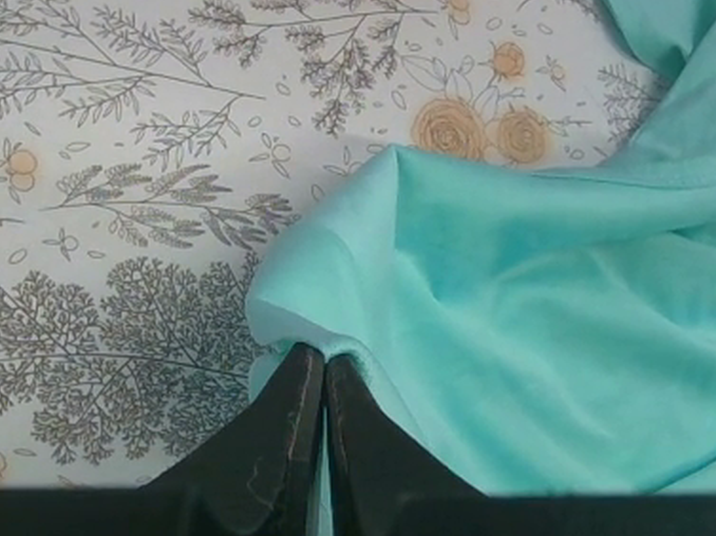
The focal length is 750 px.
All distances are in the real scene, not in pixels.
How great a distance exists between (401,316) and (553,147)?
0.428ft

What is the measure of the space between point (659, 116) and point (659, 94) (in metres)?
0.03

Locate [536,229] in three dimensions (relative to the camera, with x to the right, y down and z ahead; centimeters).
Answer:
(7.7, -1.7, 32.5)

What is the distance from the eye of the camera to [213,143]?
1.034ft

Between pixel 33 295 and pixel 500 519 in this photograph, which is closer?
pixel 500 519

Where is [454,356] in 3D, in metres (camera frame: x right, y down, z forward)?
(0.042, 0.039, 0.328)

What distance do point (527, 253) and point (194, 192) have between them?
14.8 centimetres

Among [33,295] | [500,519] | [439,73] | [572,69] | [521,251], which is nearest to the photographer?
[500,519]

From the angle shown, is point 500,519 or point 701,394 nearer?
point 500,519

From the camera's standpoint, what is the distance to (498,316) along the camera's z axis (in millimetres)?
342

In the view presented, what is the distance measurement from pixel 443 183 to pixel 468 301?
0.06 meters

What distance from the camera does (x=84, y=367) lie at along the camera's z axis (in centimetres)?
28.5

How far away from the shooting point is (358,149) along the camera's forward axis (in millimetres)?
340

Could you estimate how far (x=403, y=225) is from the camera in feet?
1.02

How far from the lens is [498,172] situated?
1.042 ft

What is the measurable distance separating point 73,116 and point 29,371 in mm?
102

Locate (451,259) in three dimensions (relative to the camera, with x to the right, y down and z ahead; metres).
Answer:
(0.040, -0.004, 0.324)

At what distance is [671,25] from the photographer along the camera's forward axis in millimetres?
402

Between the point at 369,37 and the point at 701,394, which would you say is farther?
the point at 701,394

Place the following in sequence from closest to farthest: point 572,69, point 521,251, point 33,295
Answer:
point 33,295
point 521,251
point 572,69

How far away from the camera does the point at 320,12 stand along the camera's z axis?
34.2cm

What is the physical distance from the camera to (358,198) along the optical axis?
0.892 feet

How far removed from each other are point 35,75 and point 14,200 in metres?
0.05
